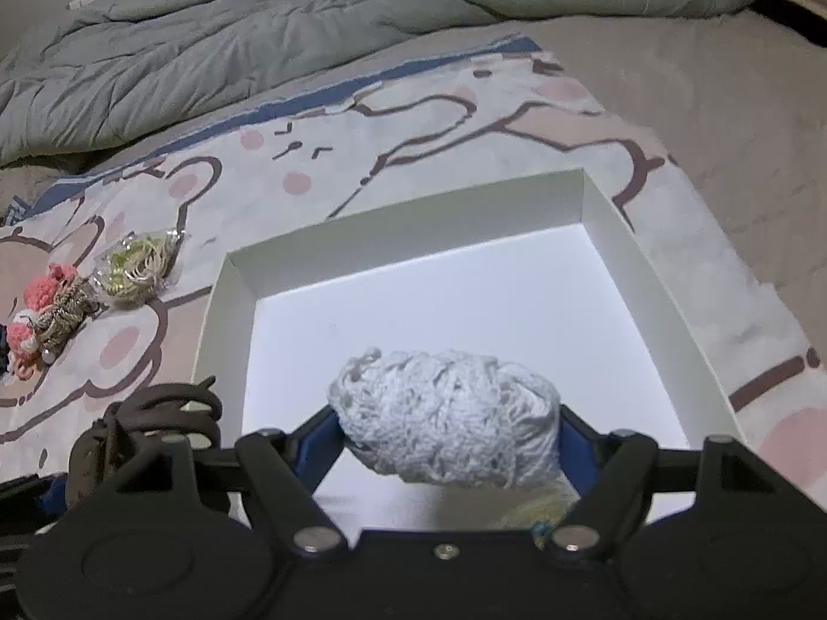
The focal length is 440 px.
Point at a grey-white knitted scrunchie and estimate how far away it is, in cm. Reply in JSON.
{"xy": [448, 417], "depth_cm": 11.3}
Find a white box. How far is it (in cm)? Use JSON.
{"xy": [531, 270], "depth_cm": 30.0}
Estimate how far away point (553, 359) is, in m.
0.255
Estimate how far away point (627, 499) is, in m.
0.065
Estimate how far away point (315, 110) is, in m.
0.505
